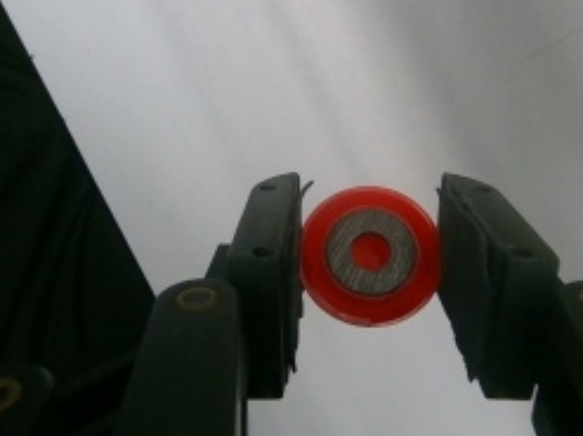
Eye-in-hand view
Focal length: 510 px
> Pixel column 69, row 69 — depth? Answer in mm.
270
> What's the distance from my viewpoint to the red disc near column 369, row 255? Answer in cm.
9.3
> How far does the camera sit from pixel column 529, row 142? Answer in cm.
23.9
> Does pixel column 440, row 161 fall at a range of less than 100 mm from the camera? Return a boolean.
false
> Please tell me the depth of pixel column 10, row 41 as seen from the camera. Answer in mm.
327
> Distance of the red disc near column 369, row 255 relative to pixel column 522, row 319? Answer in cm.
2.9
